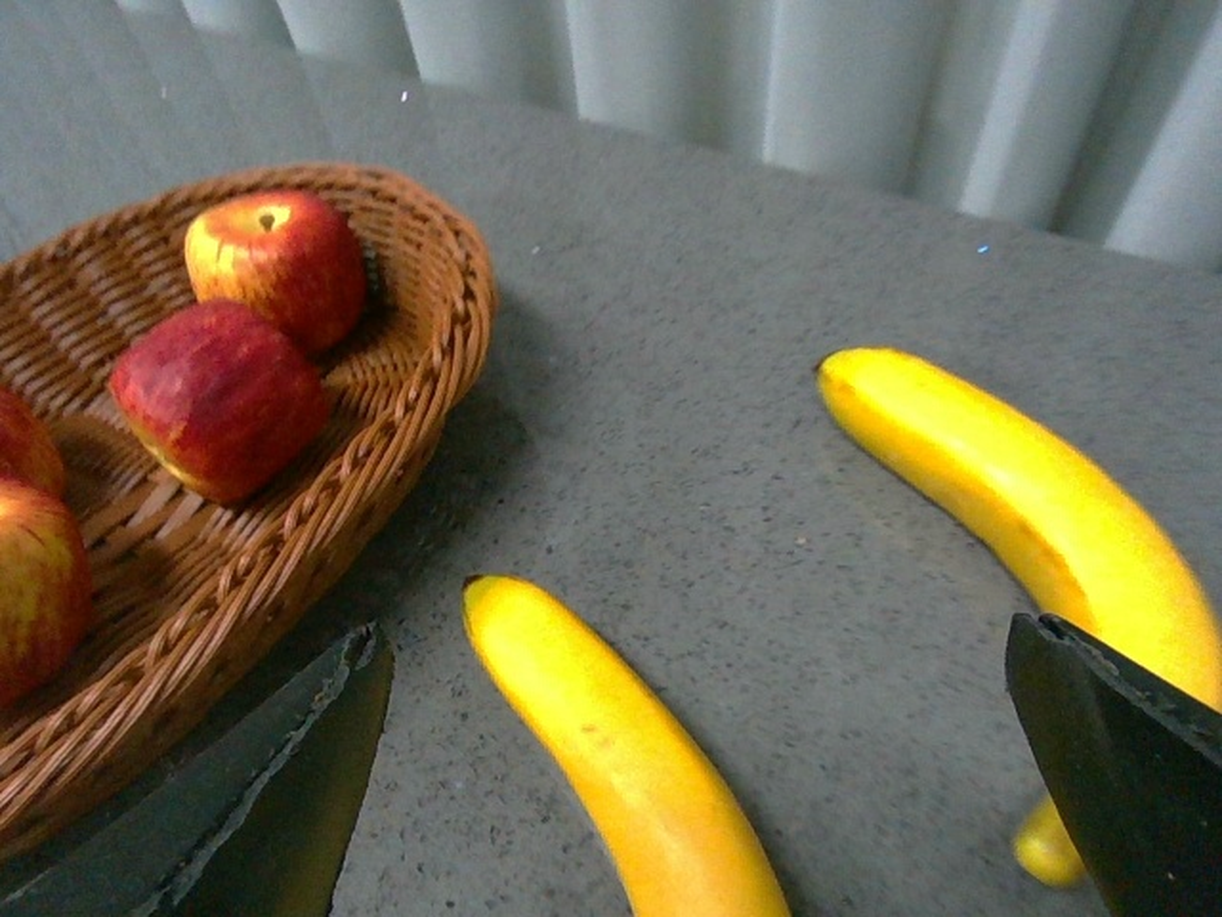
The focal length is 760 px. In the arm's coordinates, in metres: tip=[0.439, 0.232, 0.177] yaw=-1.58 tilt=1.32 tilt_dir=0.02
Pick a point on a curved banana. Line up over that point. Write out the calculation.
Curved banana: pixel (684, 849)
Going straight down, the gripper lands at: (693, 897)
Offset right in the picture ≈ -0.002 m
Offset up in the picture ≈ 0.010 m
Picture right, in the arm's axes = (cos(yaw), sin(yaw)) = (cos(-1.58), sin(-1.58)) = (-0.009, -1.000)
Picture up, in the arm's axes = (-sin(yaw), cos(yaw)) = (1.000, -0.009)
Move = offset right × picture right + offset up × picture up = -0.002 × (-0.009, -1.000) + 0.010 × (1.000, -0.009) = (0.010, 0.002) m
Goal = tip + move = (0.439, 0.232) + (0.010, 0.002) = (0.449, 0.234) m
Length of the move = √(0.010² + 0.002²) = 0.010 m
Lined up to begin with (within 0.02 m)? 0.010 < 0.02, so yes
